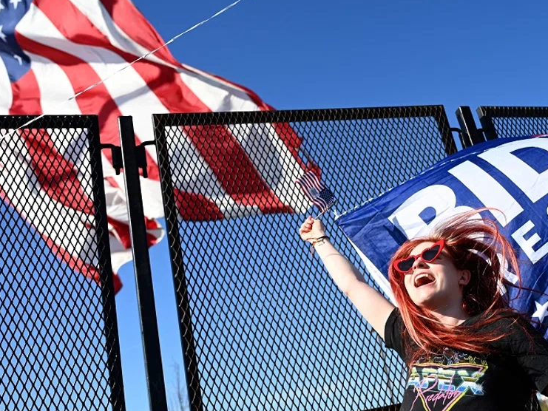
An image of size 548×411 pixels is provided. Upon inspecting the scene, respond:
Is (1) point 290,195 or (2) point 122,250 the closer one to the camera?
(1) point 290,195

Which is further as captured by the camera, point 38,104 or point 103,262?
point 38,104

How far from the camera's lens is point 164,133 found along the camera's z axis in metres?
2.52

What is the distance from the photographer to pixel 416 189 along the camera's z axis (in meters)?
2.66

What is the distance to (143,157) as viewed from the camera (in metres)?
2.47

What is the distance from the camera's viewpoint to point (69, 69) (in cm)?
650

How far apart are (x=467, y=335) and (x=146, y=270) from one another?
112cm

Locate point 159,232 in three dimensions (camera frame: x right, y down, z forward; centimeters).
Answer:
(-141, 33, 777)

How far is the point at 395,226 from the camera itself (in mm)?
2599

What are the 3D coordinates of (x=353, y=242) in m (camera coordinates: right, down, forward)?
(0.33, 0.15, 2.60)

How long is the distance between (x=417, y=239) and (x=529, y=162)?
100cm

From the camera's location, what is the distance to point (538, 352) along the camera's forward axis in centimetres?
160

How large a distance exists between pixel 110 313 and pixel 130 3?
5.10 m

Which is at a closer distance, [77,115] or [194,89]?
[77,115]

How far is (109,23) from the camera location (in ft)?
21.1

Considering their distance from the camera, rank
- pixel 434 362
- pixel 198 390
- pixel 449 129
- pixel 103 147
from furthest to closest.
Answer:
pixel 449 129 > pixel 103 147 > pixel 198 390 > pixel 434 362

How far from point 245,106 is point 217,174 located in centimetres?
418

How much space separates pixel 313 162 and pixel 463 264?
0.94m

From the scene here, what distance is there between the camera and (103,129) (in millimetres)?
6764

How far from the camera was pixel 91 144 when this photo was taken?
7.94 ft

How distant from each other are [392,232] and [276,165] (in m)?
0.55

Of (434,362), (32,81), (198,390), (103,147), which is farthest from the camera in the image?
(32,81)

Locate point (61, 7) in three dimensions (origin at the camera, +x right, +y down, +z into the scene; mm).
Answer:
(-2124, -1978, 6370)
